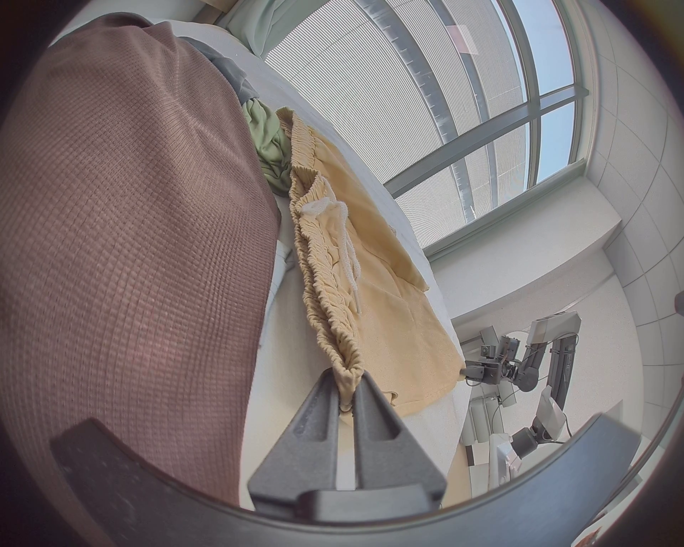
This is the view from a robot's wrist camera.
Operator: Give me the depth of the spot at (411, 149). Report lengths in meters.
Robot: approx. 1.21 m
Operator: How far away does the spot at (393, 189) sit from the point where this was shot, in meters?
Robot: approx. 1.41 m
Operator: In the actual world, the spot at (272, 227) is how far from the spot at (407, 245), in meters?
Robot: approx. 0.75 m
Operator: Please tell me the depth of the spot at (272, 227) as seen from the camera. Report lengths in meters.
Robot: approx. 0.13 m
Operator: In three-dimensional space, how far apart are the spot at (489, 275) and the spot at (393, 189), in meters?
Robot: approx. 1.43 m
